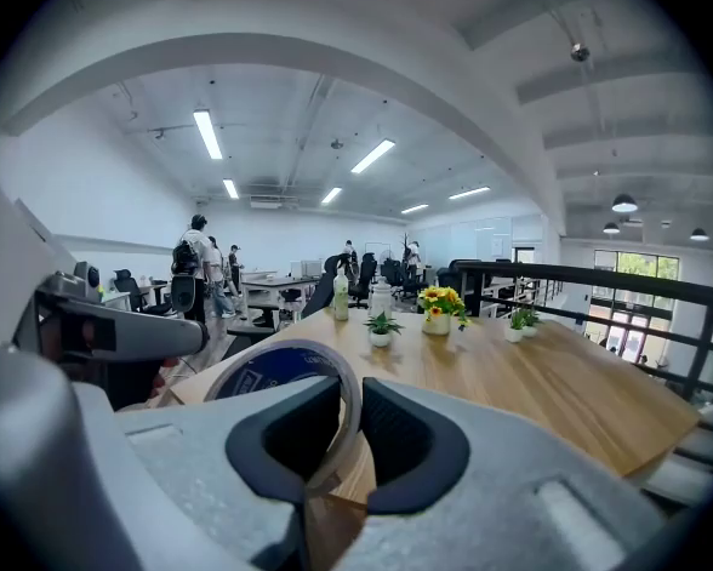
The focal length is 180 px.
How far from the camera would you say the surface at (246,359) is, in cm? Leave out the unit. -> 12
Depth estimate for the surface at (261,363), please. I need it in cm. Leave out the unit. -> 13
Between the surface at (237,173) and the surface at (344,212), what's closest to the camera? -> surface at (237,173)
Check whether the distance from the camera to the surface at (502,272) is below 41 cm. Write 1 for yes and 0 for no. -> 0
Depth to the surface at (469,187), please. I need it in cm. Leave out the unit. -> 434
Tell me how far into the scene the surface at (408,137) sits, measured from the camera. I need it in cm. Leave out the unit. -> 305
